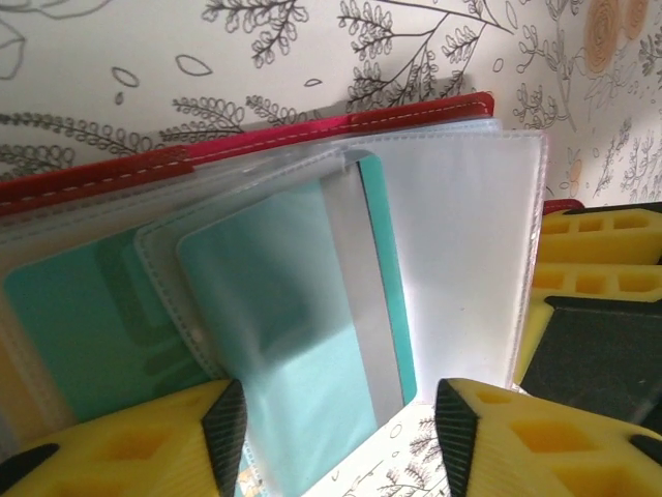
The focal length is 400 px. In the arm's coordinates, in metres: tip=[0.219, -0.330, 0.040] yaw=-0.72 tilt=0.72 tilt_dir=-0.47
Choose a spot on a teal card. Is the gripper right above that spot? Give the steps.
Teal card: pixel (300, 342)
Spot straight below the gripper: (316, 378)
Error right in the picture ≈ -0.004 m
Error up in the picture ≈ 0.012 m
Picture right, in the arm's axes = (cos(yaw), sin(yaw)) = (cos(-0.72), sin(-0.72)) = (0.752, -0.659)
Picture up, in the arm's axes = (-sin(yaw), cos(yaw)) = (0.659, 0.752)
Move = error right × picture right + error up × picture up = -0.004 × (0.752, -0.659) + 0.012 × (0.659, 0.752) = (0.005, 0.012) m
New position = tip + move = (0.219, -0.330) + (0.005, 0.012) = (0.224, -0.318) m
Distance to move = √(0.005² + 0.012²) = 0.013 m
Lined up (within 0.02 m)? 0.013 < 0.02, so yes
